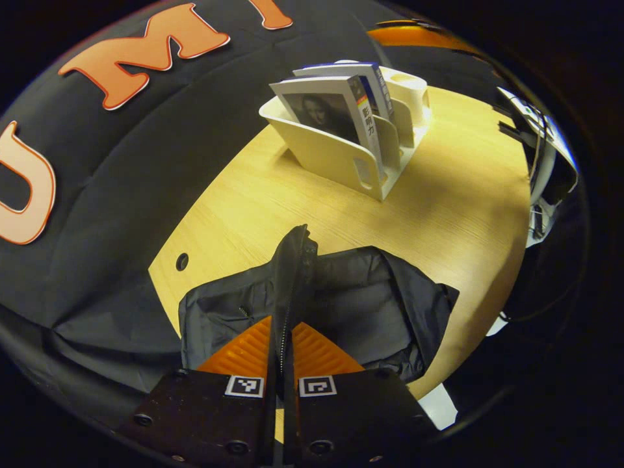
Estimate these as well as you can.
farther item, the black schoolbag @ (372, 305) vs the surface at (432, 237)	The surface at (432, 237).
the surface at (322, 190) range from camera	43.8 cm.
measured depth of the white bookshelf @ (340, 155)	31.7 cm.
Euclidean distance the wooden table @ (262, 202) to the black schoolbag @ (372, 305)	34.8 cm.
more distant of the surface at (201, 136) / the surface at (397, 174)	The surface at (201, 136).
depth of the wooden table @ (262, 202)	47.5 cm.
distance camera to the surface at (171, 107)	33.3 cm.
